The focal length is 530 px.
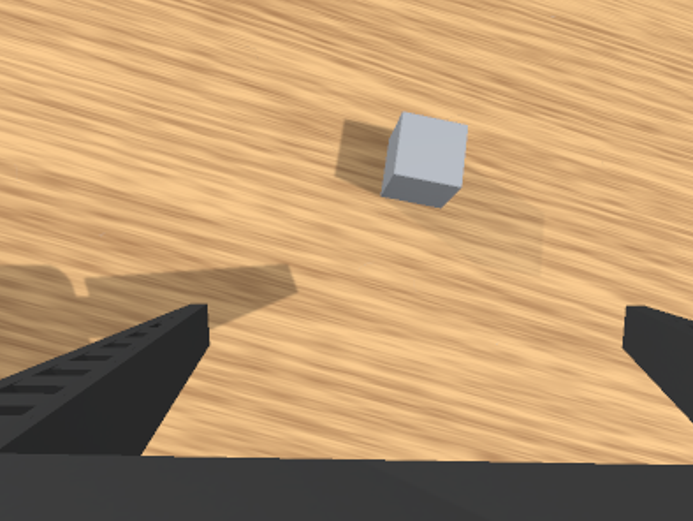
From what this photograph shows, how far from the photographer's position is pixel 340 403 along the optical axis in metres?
0.228

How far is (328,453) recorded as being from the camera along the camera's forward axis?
0.734 ft

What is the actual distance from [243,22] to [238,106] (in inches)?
1.85

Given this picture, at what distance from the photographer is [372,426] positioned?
228mm

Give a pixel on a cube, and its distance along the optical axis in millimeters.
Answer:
[424, 161], 224 millimeters

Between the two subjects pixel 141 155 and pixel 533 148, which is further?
pixel 533 148

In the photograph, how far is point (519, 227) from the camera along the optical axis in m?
0.256

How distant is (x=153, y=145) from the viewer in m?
0.242

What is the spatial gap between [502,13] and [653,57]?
8.9 centimetres

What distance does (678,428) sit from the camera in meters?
0.245

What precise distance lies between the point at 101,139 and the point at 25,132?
32mm

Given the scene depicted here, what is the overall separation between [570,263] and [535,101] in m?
0.087

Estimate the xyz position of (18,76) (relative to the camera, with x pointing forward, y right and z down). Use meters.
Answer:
(0.240, -0.151, -0.085)

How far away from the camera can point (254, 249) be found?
0.238 metres

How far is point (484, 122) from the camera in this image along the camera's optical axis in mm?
266

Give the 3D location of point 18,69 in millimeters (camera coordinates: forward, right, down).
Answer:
(241, -152, -88)
